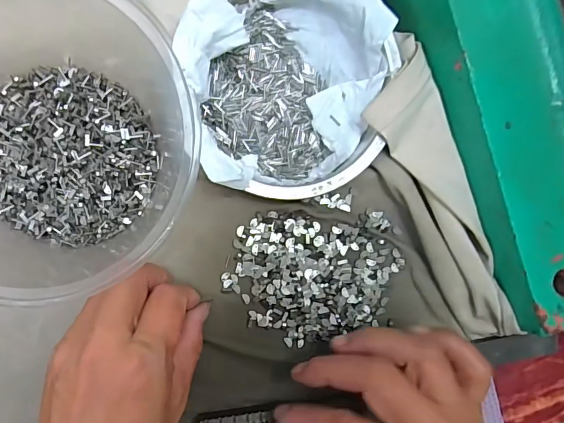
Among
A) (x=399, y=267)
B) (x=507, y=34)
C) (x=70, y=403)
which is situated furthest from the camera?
(x=399, y=267)

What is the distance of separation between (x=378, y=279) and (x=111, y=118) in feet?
0.606

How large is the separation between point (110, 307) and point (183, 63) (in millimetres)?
129

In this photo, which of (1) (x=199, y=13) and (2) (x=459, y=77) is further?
(2) (x=459, y=77)

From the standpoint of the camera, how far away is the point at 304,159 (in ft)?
0.853

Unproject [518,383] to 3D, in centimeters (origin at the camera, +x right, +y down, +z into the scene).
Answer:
(15.6, 11.8, 30.4)

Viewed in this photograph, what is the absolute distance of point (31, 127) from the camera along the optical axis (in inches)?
8.21

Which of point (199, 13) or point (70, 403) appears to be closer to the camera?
point (70, 403)

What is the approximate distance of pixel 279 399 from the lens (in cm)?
24.4

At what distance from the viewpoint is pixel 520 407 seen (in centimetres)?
30.5

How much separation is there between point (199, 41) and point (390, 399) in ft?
0.667

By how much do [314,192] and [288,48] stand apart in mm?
90

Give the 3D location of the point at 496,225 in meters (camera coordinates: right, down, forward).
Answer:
(0.114, 0.009, 0.251)

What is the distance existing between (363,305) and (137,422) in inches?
6.00

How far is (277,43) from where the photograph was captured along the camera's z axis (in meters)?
0.260

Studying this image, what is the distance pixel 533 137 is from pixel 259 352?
0.186 metres

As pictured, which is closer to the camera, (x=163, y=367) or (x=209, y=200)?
(x=163, y=367)

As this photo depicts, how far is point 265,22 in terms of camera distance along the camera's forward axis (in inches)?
10.13

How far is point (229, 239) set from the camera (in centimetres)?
24.7

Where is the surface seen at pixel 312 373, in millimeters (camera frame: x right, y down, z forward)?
(15, 87, 221)

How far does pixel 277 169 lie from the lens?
0.257m

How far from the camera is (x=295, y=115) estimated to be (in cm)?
26.2

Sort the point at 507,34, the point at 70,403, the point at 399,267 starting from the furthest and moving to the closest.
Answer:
the point at 399,267 → the point at 507,34 → the point at 70,403
